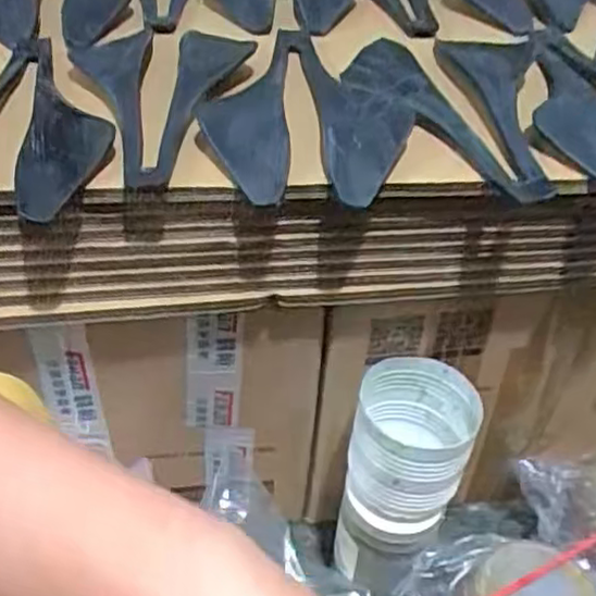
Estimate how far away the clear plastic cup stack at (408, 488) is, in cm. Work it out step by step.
Edge pixels: (435, 359), (361, 584)
Physical size ≈ 20.0 cm
Size in the image = √((435 − 361)² + (584 − 359)²) = 237 px
Focal length ≈ 740 px
Depth = focal length × physical size / size in the image = 740 × 20.0 / 237 = 62.4 cm
